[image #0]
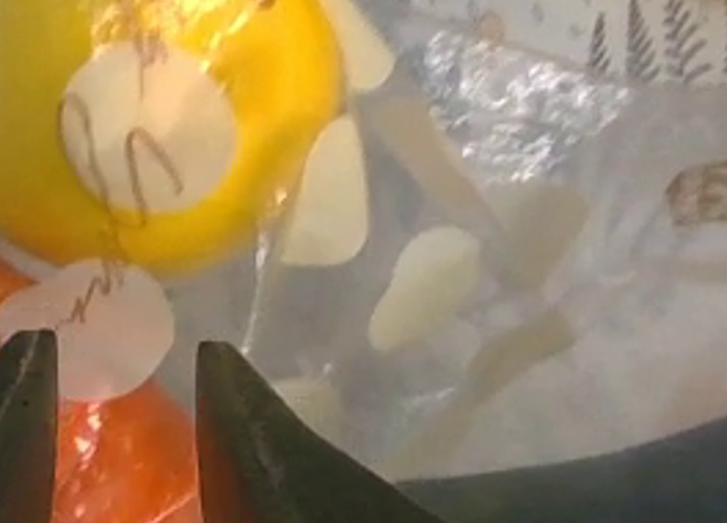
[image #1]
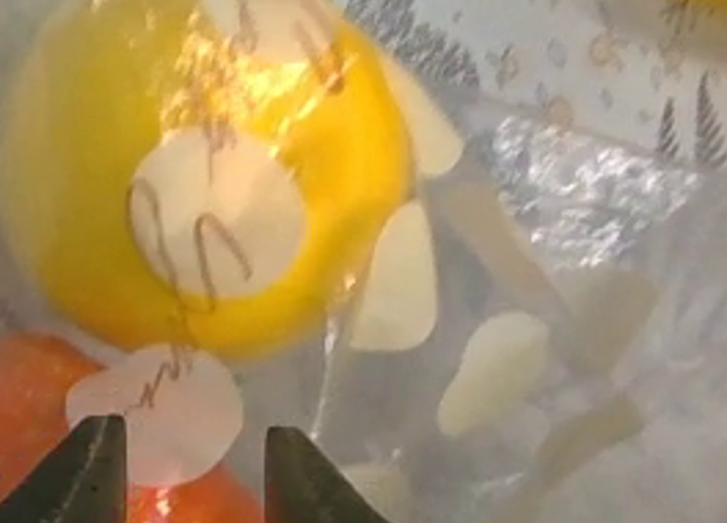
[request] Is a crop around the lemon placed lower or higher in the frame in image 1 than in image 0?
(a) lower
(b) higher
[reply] a
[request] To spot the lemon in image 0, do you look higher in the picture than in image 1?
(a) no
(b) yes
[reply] b
